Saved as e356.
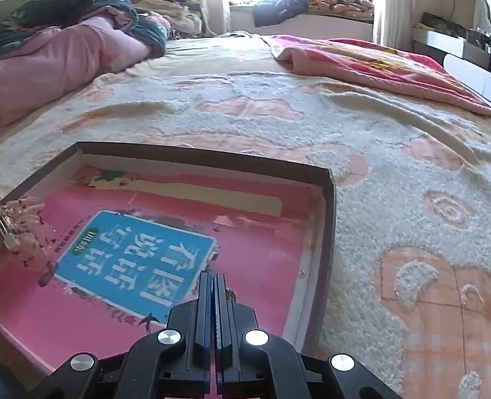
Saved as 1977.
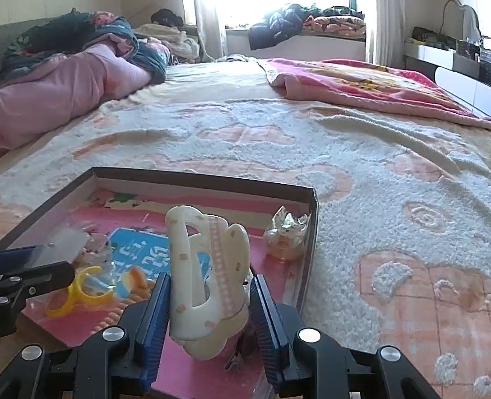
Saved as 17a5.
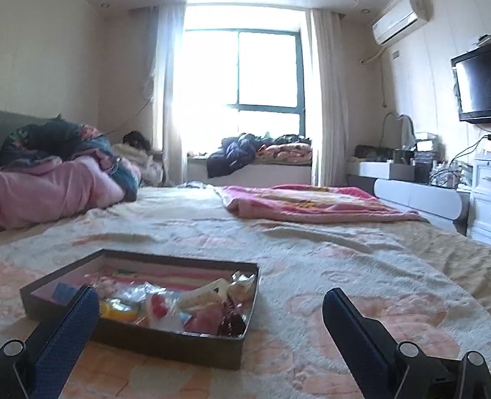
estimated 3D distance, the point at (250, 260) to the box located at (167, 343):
348 mm
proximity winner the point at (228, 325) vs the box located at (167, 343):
the box located at (167, 343)
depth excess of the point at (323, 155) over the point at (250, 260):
2329 mm
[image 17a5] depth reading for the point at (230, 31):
3358 mm
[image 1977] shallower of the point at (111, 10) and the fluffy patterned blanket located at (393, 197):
the fluffy patterned blanket located at (393, 197)
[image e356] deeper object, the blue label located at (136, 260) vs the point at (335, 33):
the point at (335, 33)
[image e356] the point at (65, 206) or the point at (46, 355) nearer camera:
the point at (46, 355)
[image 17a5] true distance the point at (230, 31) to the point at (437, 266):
3836 mm
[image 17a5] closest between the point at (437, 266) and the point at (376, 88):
the point at (437, 266)
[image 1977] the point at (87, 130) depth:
614 mm
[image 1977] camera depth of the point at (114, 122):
647 mm
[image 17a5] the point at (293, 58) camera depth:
3495 mm
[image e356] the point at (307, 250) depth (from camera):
209 mm
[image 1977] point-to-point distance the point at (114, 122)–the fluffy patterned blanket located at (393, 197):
652 mm
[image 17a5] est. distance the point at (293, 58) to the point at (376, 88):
1231 mm
